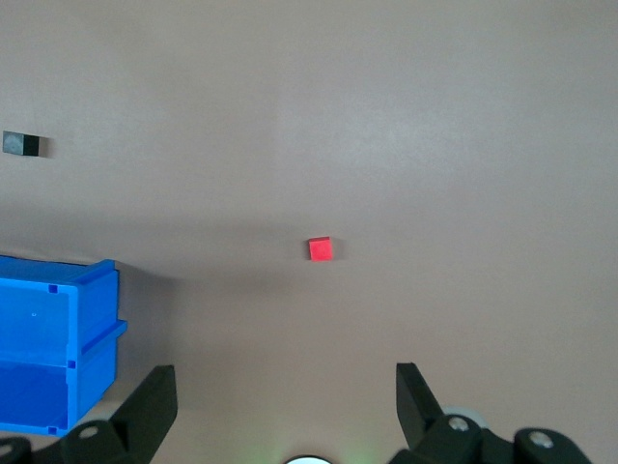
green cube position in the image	not in this picture
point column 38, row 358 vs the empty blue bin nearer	empty blue bin
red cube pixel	column 319, row 247
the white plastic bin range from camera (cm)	not in this picture
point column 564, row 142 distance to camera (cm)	63
